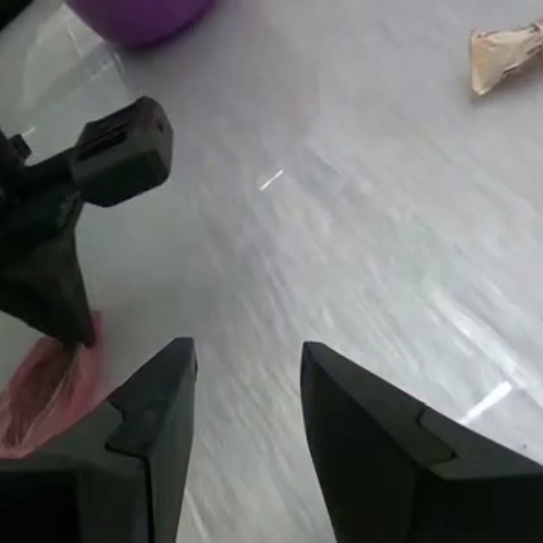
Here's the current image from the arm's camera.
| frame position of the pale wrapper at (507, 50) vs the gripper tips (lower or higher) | Higher |
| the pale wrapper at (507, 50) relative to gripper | Right by 0.121 m, up by 0.073 m and forward by 0.138 m |
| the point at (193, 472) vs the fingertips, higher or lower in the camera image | Lower |
